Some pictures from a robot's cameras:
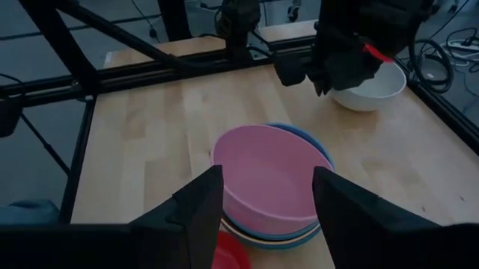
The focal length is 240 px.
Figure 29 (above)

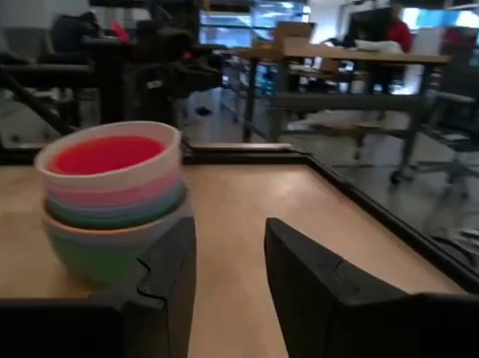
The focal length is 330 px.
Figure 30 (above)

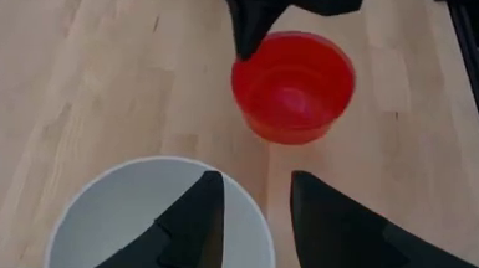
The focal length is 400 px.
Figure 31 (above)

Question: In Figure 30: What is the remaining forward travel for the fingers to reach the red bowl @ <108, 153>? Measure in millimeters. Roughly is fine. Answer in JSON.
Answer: {"result_mm": 297}

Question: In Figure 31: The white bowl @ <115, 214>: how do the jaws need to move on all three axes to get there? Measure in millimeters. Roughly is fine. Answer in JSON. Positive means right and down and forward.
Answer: {"right_mm": -95, "down_mm": 118, "forward_mm": 170}

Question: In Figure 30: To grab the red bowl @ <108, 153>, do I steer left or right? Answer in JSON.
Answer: {"result": "left"}

